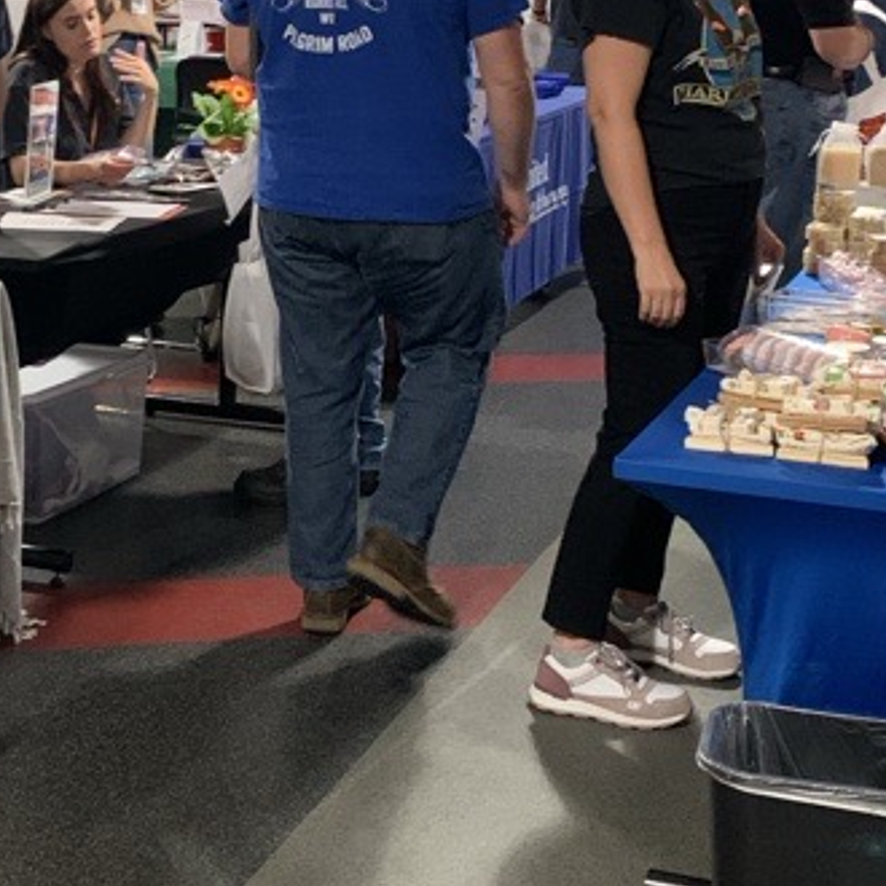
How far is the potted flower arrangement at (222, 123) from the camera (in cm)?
544.1
